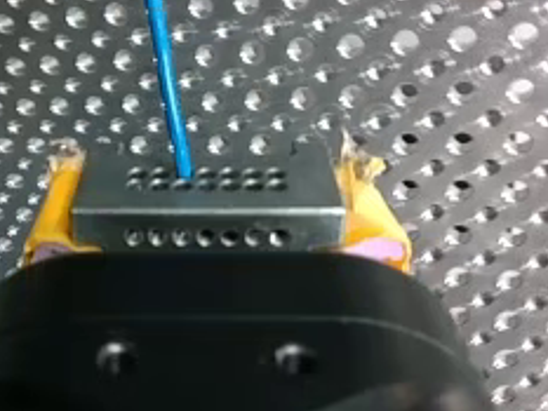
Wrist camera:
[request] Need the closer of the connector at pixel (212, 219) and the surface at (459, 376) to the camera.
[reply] The surface at (459, 376)
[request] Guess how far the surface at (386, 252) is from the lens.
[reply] 11.8 cm
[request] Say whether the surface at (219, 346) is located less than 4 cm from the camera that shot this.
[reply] No
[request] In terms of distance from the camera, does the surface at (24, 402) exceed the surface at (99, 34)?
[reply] No
